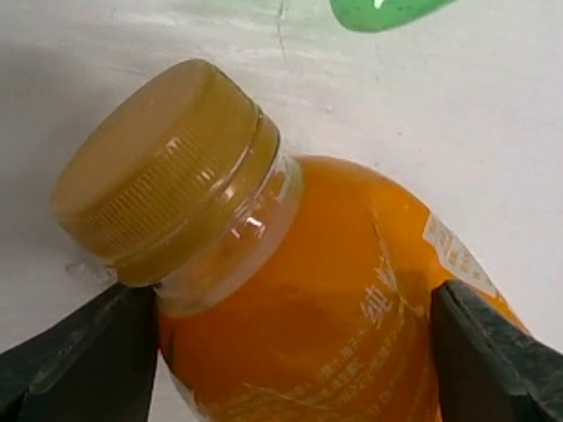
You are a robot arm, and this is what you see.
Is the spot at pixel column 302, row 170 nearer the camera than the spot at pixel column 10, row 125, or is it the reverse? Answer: Closer: the spot at pixel column 302, row 170
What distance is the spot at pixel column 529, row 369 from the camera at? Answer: Maybe 9.3 centimetres.
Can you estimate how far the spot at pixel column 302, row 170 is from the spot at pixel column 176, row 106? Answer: 3.0 centimetres or so.
